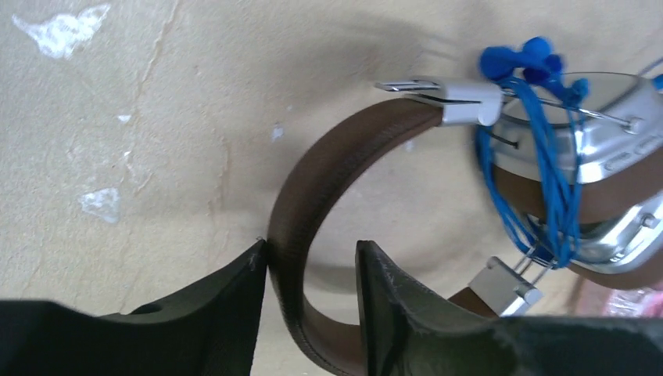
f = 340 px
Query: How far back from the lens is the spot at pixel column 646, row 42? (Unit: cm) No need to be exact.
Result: 20 cm.
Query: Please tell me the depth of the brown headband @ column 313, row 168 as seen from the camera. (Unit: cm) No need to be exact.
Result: 12 cm.
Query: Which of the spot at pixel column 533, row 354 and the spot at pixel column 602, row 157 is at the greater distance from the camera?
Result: The spot at pixel column 602, row 157.
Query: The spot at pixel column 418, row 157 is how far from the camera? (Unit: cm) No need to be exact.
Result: 19 cm.
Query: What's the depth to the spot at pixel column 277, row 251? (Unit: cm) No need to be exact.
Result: 12 cm.
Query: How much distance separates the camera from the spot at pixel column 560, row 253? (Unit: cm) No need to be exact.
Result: 16 cm.
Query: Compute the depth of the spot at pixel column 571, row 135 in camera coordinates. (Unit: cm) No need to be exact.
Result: 13 cm.
